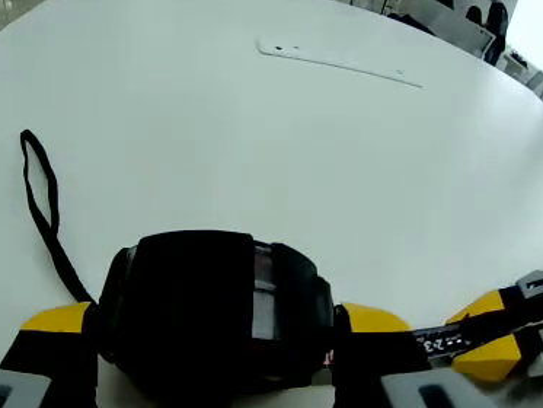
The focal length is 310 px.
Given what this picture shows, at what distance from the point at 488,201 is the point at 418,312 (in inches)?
7.87

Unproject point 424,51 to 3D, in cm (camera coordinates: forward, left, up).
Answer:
(68.2, -42.8, 38.8)

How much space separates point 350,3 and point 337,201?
9.506ft

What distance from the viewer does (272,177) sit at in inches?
9.15

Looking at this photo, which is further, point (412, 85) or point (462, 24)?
point (462, 24)

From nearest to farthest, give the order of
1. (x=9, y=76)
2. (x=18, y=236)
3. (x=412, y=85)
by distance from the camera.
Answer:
(x=18, y=236), (x=9, y=76), (x=412, y=85)

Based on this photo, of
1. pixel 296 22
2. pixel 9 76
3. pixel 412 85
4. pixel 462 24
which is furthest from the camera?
pixel 462 24

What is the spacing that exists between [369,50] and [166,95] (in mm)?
432

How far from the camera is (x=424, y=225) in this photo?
24.0cm

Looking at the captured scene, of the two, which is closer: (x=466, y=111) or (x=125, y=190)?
(x=125, y=190)

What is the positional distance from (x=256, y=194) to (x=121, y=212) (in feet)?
0.305

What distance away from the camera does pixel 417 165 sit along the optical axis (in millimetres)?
296

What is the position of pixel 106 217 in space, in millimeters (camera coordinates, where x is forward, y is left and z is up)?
(172, 102, -11)

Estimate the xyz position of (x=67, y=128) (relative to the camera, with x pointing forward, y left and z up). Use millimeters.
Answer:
(210, 169, 59)

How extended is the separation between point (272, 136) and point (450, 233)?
18.4cm

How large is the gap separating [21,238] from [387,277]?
0.786ft

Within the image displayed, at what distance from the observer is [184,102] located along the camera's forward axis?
0.881 ft

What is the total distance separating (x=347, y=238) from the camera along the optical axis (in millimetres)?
211

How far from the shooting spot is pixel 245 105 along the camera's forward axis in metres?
0.288

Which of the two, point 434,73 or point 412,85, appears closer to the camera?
point 412,85

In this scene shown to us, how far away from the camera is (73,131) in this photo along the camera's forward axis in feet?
0.686

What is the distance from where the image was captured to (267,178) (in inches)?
9.05

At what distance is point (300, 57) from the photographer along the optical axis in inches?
15.94
